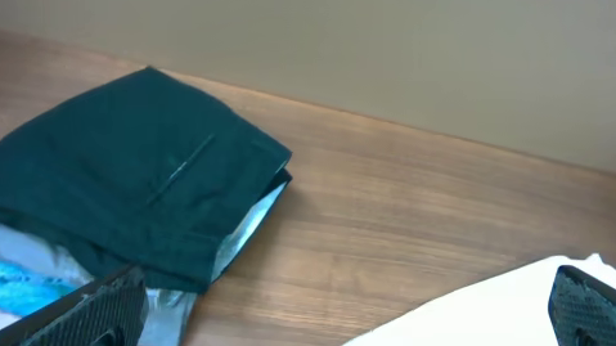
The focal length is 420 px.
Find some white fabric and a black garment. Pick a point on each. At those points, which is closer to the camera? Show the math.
White fabric: at (481, 328), depth ≈ 55.6 cm
Black garment: at (129, 176), depth ≈ 46.1 cm
Compare the depths: 46.1 < 55.6
Closer to the camera: black garment
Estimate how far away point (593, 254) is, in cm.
68.8
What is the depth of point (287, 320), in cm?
50.0
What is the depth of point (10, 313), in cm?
42.9
